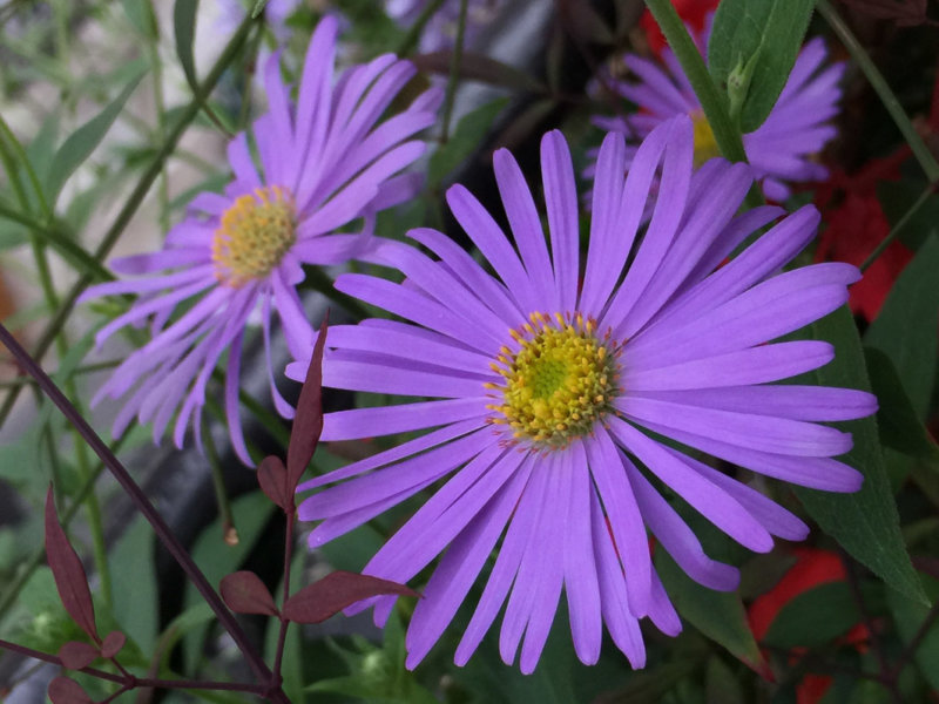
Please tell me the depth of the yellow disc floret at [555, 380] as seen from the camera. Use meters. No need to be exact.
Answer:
Approximately 0.15 m
